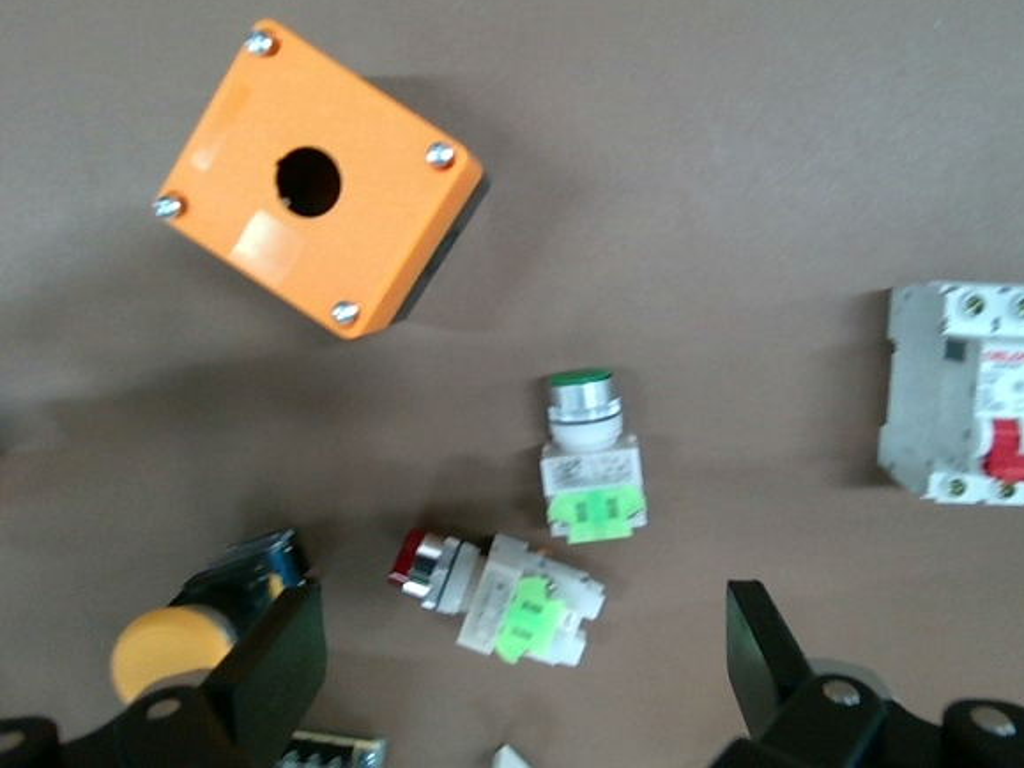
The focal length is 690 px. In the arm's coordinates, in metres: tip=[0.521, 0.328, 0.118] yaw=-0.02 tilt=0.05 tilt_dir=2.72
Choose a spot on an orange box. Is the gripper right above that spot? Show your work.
Orange box: pixel (320, 176)
Where the gripper would land: (549, 480)
Gap right in the picture ~ -0.070 m
Gap up in the picture ~ 0.110 m
Picture right, in the arm's axes = (cos(yaw), sin(yaw)) = (cos(-0.02), sin(-0.02)) = (1.000, -0.020)
Picture up, in the arm's axes = (-sin(yaw), cos(yaw)) = (0.020, 1.000)
Move = gap right * picture right + gap up * picture up = -0.070 * (1.000, -0.020) + 0.110 * (0.020, 1.000) = (-0.068, 0.111) m
Goal = tip + move = (0.521, 0.328) + (-0.068, 0.111) = (0.453, 0.439) m
Distance to move = sqrt((-0.068)**2 + 0.111**2) = 0.130 m
Lined up (within 0.02 m)? 0.130 >= 0.02, so no
